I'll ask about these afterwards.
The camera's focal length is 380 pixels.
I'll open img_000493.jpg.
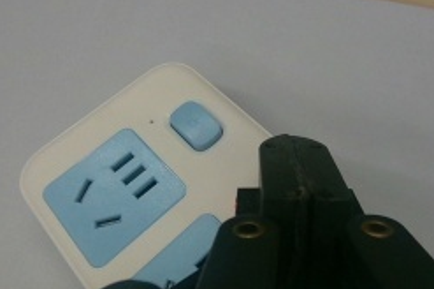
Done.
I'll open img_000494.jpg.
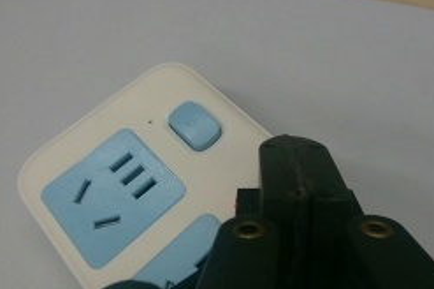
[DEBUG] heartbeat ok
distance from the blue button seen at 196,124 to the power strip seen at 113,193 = 3.3 cm
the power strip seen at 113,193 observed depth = 11.7 cm
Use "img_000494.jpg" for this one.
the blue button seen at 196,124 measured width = 1.2 cm
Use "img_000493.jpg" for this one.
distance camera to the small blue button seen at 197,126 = 12.6 cm
